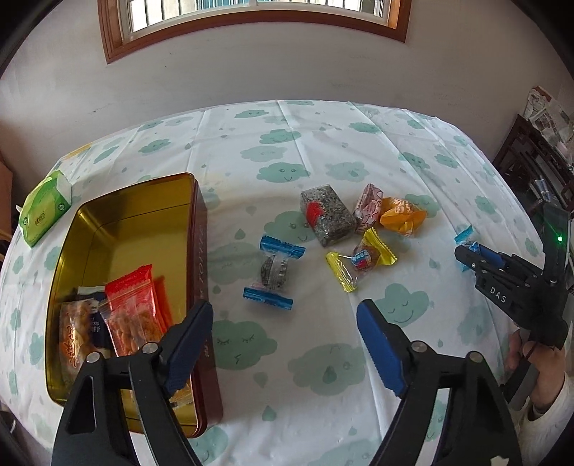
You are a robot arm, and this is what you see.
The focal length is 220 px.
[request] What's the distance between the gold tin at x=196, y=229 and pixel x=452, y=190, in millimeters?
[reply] They're about 382 millimeters apart.
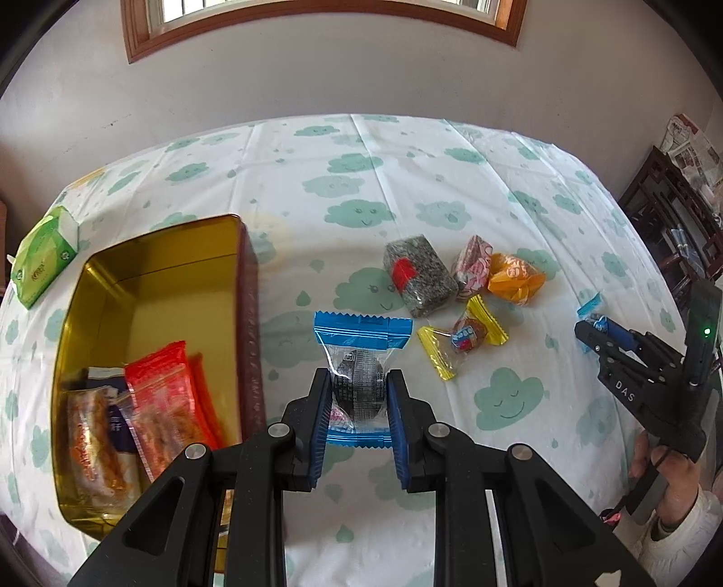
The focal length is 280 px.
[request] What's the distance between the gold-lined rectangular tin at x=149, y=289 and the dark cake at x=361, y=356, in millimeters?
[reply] They're about 222 millimeters apart.
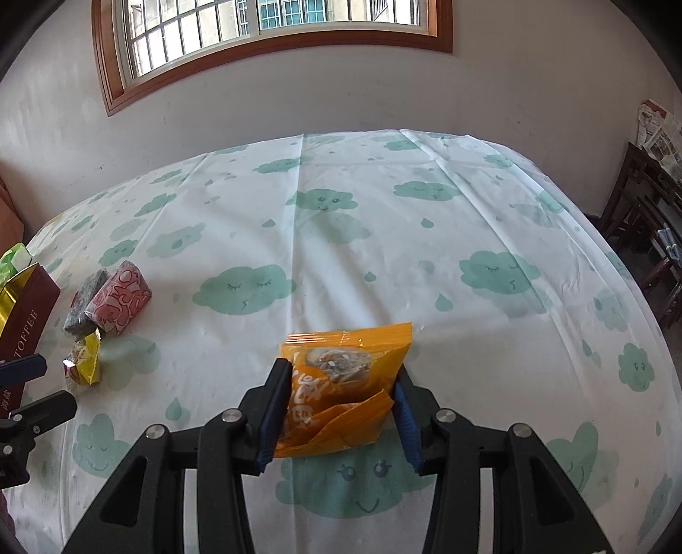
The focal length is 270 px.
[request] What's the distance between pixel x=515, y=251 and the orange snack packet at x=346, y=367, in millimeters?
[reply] They're about 179 millimeters apart.
